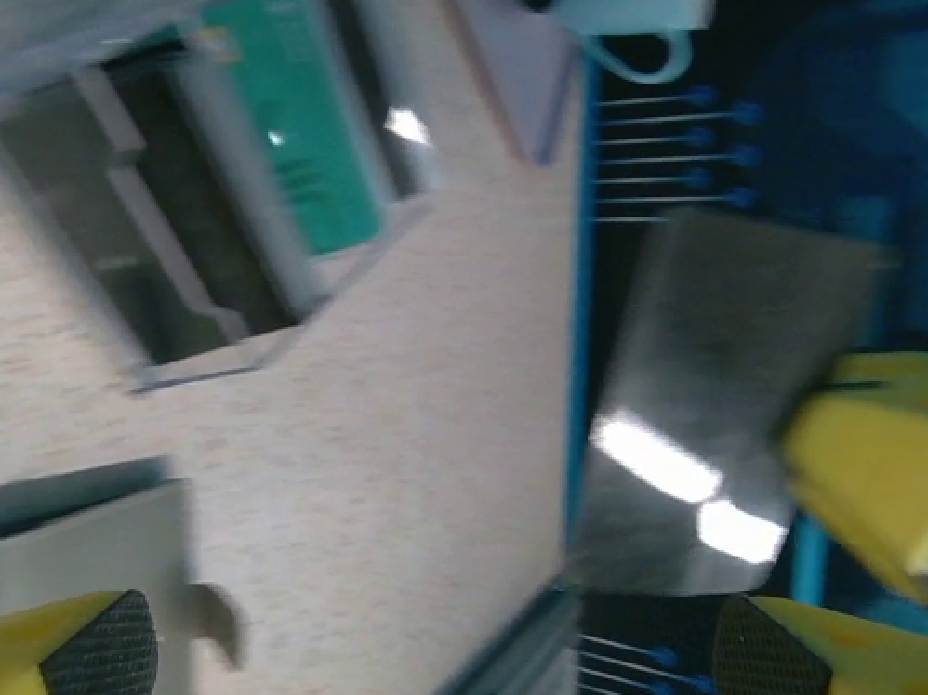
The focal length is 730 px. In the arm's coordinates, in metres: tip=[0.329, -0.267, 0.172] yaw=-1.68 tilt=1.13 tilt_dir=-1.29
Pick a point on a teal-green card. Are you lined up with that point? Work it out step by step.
Teal-green card: pixel (294, 116)
Where the gripper would land if it went straight down: left of the picture
Gap right in the picture ≈ 0.108 m
Gap up in the picture ≈ 0.094 m
Picture right, in the arm's axes = (cos(yaw), sin(yaw)) = (cos(-1.68), sin(-1.68)) = (-0.109, -0.994)
Picture up, in the arm's axes = (-sin(yaw), cos(yaw)) = (0.994, -0.109)
Move = gap right · picture right + gap up · picture up = 0.108 · (-0.109, -0.994) + 0.094 · (0.994, -0.109) = (0.082, -0.118) m
Goal = tip + move = (0.329, -0.267) + (0.082, -0.118) = (0.411, -0.385) m
Length of the move = √(0.082² + (-0.118)²) = 0.144 m
Lined up (within 0.02 m)? 0.144 ≥ 0.02, so no
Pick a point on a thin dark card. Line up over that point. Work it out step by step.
Thin dark card: pixel (713, 367)
Where the gripper would land if it went straight down: left of the picture
Gap right in the picture ≈ 0.078 m
Gap up in the picture ≈ 0.027 m
Picture right, in the arm's axes = (cos(yaw), sin(yaw)) = (cos(-1.68), sin(-1.68)) = (-0.109, -0.994)
Picture up, in the arm's axes = (-sin(yaw), cos(yaw)) = (0.994, -0.109)
Move = gap right · picture right + gap up · picture up = 0.078 · (-0.109, -0.994) + 0.027 · (0.994, -0.109) = (0.018, -0.080) m
Goal = tip + move = (0.329, -0.267) + (0.018, -0.080) = (0.347, -0.347) m
Length of the move = √(0.018² + (-0.080)²) = 0.082 m
Lined up already (within 0.02 m)? 0.082 ≥ 0.02, so no
